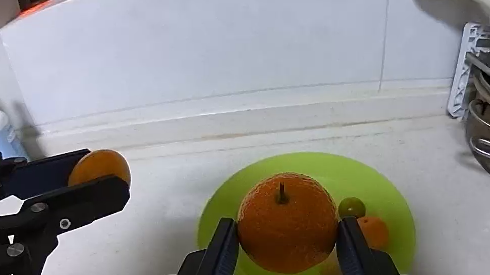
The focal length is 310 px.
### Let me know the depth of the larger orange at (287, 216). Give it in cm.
10.6 centimetres

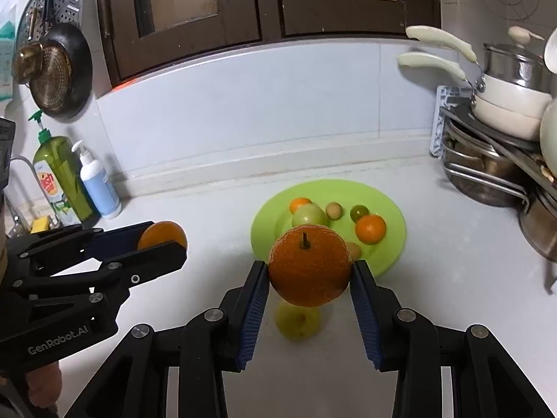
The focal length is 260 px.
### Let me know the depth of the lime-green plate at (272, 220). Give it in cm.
38.2 centimetres

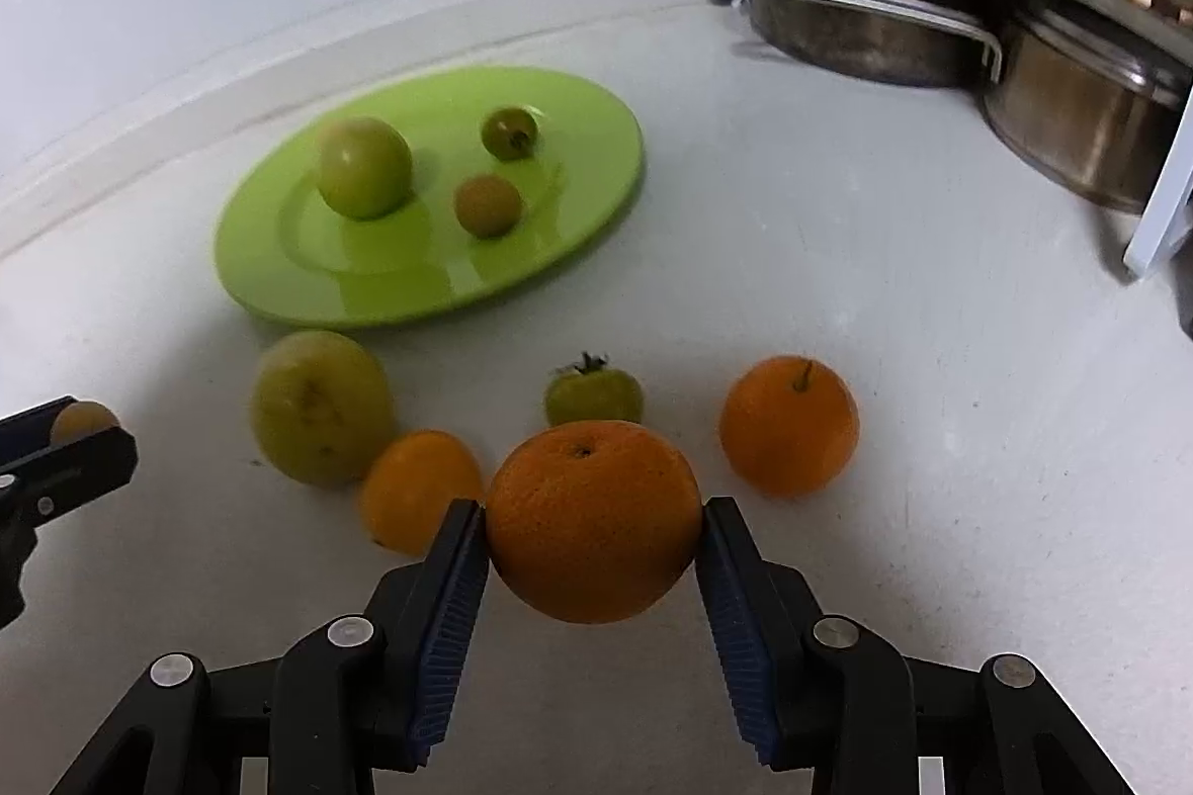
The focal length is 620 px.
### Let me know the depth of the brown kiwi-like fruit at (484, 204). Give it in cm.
25.1 centimetres

